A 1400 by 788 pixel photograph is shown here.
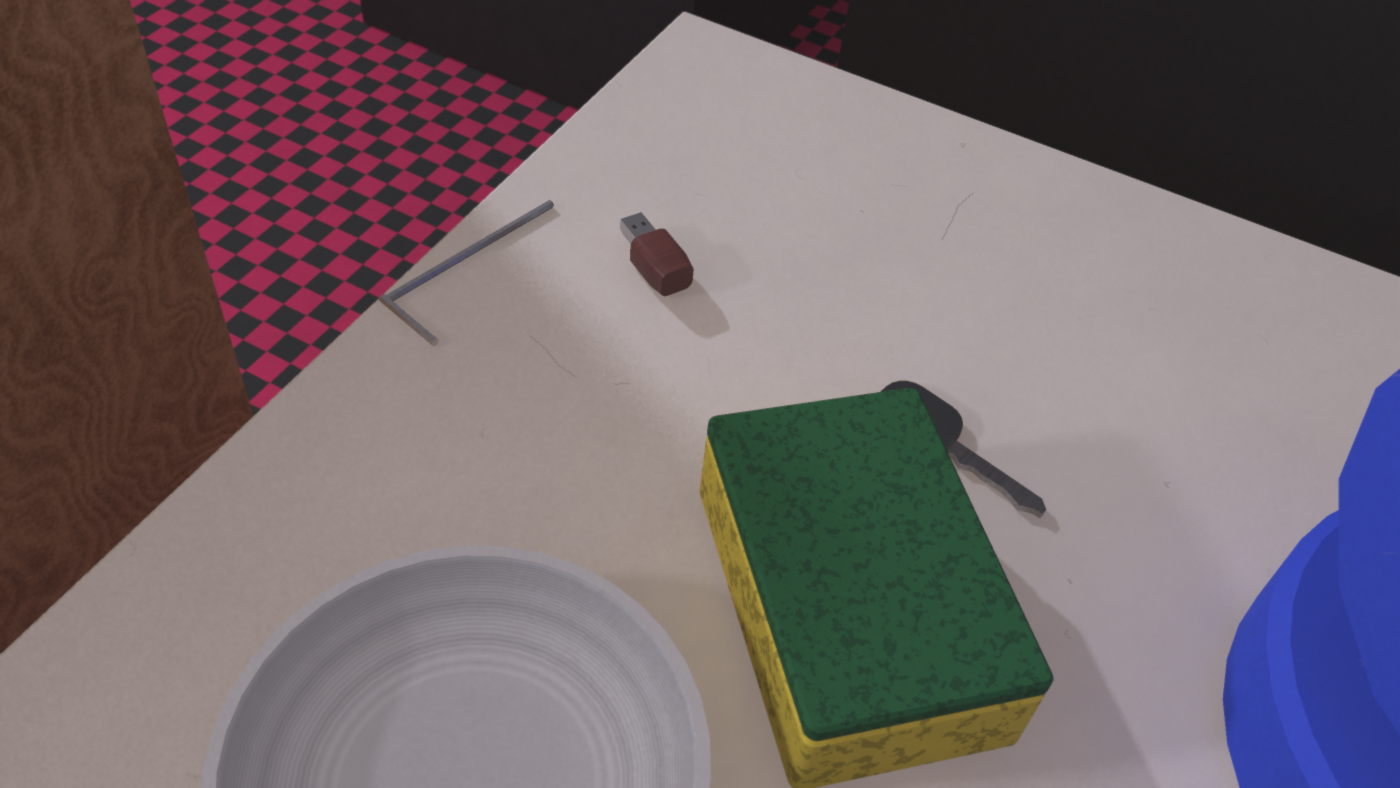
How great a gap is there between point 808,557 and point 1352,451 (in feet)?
0.402

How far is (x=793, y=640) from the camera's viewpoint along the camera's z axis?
29.1cm

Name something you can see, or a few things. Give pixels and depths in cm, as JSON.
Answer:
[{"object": "plug", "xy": [657, 255], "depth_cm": 40.5}]

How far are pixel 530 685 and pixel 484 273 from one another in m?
0.152

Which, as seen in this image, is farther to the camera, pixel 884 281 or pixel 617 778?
pixel 884 281

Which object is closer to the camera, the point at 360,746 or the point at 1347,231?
the point at 360,746

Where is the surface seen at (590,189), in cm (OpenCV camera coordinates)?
(-3.9, -7.2, 44.2)

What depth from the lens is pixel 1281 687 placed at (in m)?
0.294

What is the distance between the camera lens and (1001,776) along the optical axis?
309 mm

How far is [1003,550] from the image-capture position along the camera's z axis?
1.160 ft

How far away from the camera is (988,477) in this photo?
367 mm

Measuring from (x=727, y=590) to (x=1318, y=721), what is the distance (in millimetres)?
145

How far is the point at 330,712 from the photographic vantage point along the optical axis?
29.9 centimetres

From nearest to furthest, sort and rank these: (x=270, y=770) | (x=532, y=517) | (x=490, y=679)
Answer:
(x=270, y=770) → (x=490, y=679) → (x=532, y=517)

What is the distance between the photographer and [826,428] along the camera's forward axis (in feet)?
1.097

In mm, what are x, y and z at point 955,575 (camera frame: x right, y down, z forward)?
(62, 44, 307)

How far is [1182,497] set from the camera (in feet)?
1.218

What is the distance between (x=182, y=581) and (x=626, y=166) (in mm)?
211
